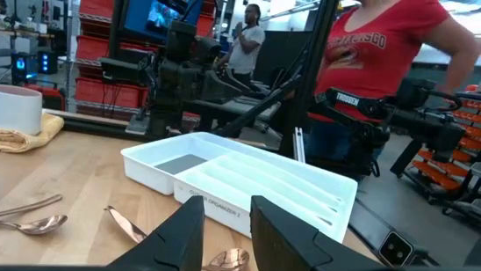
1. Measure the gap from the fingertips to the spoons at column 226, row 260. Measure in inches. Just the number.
10.8
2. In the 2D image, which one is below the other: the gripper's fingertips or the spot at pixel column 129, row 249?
The spot at pixel column 129, row 249
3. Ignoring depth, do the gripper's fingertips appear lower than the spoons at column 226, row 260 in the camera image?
Nope
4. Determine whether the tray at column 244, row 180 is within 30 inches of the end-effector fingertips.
Yep
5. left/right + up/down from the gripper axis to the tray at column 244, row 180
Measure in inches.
right: 2.7, then down: 6.7
